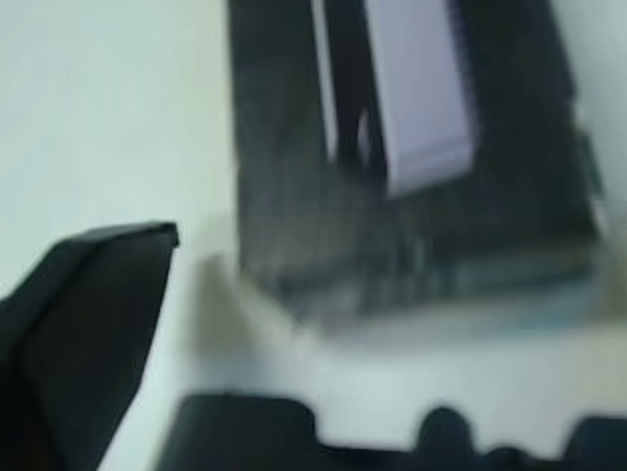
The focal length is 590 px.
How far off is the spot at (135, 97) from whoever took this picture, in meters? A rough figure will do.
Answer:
Depth: 0.13 meters.
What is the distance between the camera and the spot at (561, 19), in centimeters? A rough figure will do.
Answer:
The camera is 11 centimeters from the spot at (561, 19).
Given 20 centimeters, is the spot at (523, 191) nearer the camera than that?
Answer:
Yep
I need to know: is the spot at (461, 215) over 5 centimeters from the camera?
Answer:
Yep
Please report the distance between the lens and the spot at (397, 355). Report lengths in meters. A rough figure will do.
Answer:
Roughly 0.10 meters.
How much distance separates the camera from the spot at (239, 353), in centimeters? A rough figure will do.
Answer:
Estimated at 10 centimeters.
